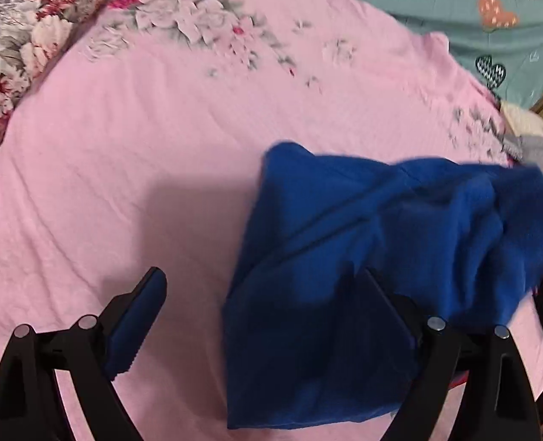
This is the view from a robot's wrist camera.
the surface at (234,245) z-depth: 186mm
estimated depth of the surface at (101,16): 218mm
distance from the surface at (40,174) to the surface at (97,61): 145mm
